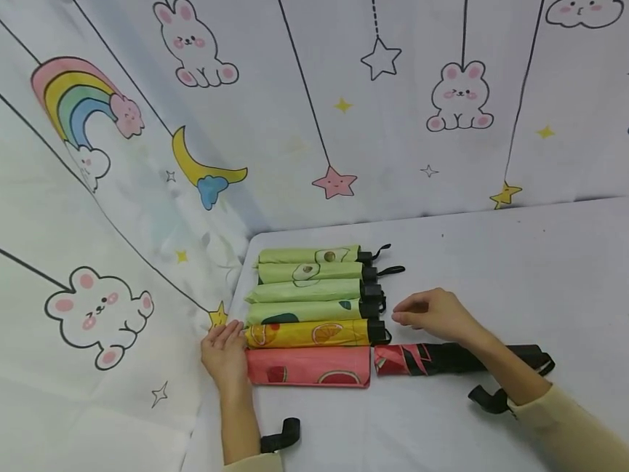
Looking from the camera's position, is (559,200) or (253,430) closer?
(253,430)

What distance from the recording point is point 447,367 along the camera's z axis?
1.813ft

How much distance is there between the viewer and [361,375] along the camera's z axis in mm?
584

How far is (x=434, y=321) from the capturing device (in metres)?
0.499

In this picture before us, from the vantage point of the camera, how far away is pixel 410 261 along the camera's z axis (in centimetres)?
73.3

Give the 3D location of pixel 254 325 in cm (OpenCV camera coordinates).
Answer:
(-11.4, 19.2, 68.4)

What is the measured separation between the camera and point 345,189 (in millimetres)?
783

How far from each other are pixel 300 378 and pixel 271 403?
7.1 cm

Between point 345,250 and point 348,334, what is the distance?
0.687 ft

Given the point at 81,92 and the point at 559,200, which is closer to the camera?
the point at 81,92

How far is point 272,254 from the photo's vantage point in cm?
81.9

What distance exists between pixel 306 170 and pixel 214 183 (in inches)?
8.47

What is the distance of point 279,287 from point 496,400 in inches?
17.17

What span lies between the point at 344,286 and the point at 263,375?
227mm

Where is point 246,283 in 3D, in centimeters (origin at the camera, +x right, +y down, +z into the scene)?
(-15.5, 12.1, 80.8)

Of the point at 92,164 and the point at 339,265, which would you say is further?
the point at 339,265

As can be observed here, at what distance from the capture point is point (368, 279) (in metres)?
0.700

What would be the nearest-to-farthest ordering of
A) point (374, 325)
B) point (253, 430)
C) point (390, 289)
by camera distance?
point (253, 430)
point (374, 325)
point (390, 289)

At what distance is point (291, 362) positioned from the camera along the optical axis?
0.624 m

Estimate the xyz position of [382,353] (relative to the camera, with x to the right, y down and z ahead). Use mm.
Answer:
(115, 219, 576)

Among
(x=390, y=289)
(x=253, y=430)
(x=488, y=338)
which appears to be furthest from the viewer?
(x=390, y=289)

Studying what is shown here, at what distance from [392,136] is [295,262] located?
0.364m

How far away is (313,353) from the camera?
0.628 m
